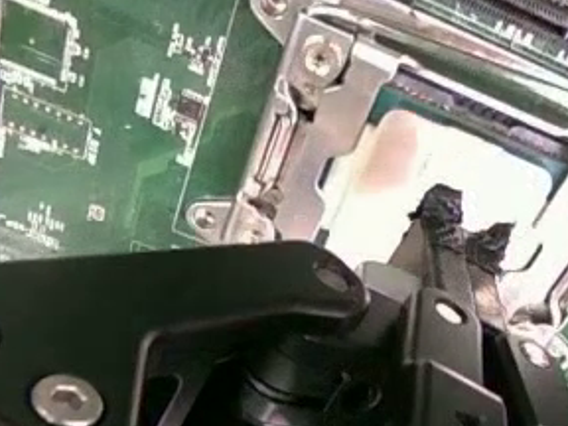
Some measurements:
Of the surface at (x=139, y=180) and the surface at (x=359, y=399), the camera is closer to the surface at (x=359, y=399).
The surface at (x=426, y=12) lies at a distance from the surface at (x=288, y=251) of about 2.5 inches.
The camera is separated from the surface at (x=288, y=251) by 4.5 inches.
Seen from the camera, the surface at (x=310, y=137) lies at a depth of 6.6 inches.
